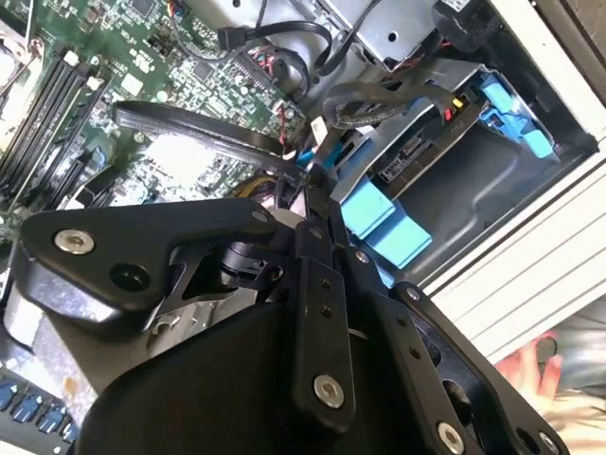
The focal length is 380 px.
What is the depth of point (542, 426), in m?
0.083
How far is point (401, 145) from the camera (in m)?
0.192
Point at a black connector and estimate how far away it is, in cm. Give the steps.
Location: (232, 38)
Endpoints: (219, 40), (246, 36)
Size in the image = sqrt((246 - 219)^2 + (40 - 36)^2) = 27 px
True size ≈ 1.9 cm
Distance = focal length * true size / size in the image = 380 * 1.9 / 27 = 26.7 cm
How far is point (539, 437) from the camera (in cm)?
7.9
